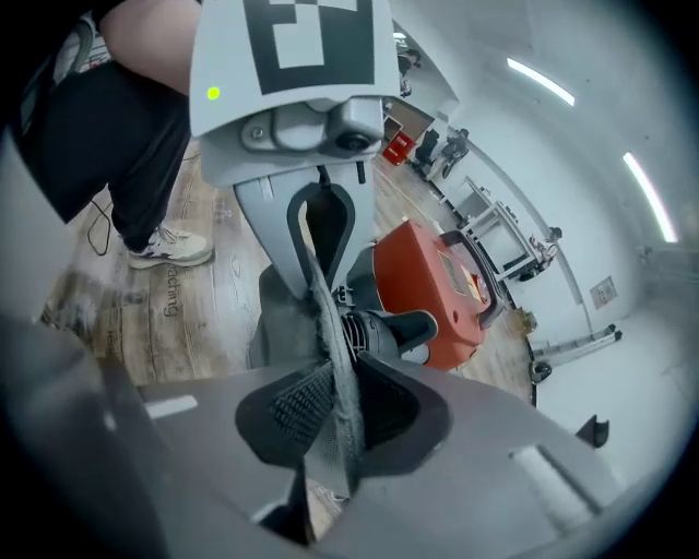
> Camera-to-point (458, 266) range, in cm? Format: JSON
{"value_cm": 23.5}
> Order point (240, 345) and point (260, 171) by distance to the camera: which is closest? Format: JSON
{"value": "point (260, 171)"}
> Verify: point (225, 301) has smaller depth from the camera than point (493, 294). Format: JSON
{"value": false}
